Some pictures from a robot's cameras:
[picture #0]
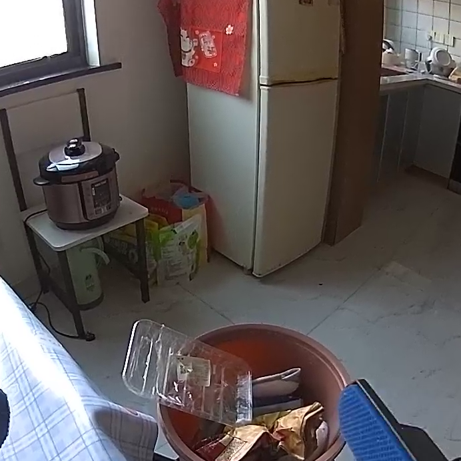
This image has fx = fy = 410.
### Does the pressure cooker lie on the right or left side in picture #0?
left

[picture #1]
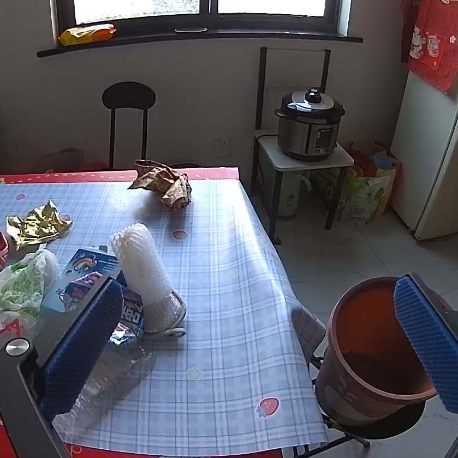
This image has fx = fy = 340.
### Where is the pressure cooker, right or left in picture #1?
right

